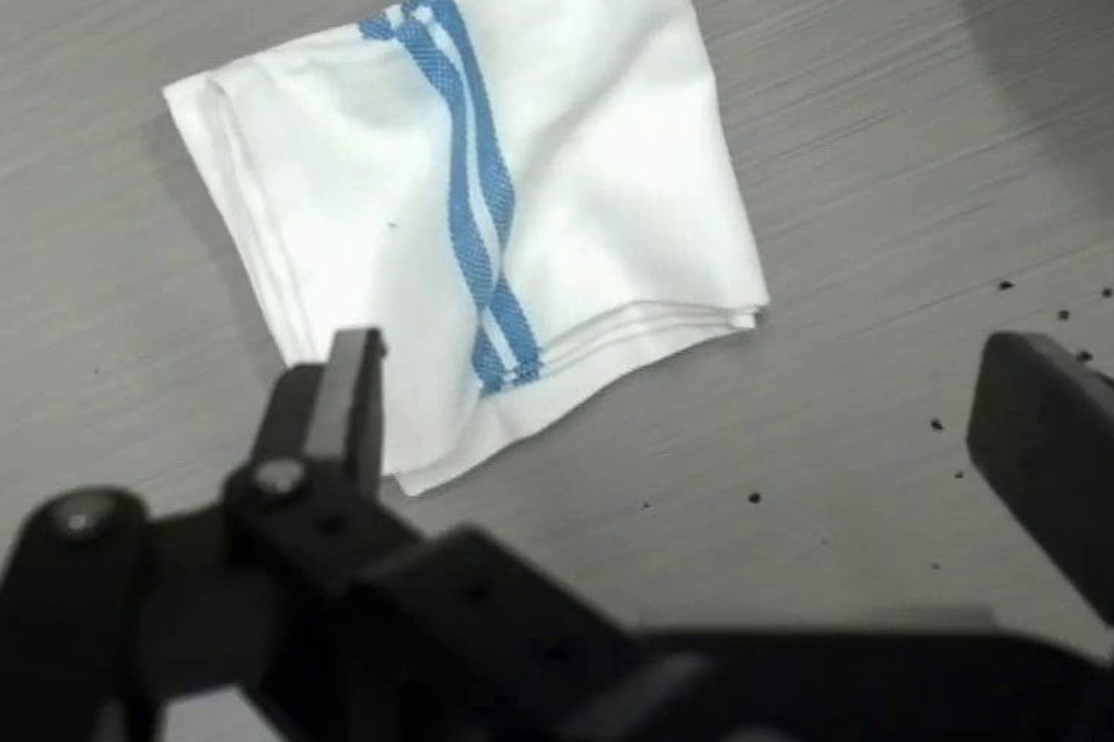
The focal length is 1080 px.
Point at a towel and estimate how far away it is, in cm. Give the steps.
Location: (460, 154)
Opposite edges: (261, 305), (715, 90)
Span in the image = √((715 - 261)² + (305 - 90)²) = 502 px
True span ≈ 16.5 cm
Depth = focal length × true span / span in the image = 1080 × 16.5 / 502 = 35.5 cm
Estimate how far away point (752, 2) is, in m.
0.34
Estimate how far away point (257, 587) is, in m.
0.11
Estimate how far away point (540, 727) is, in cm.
7.9
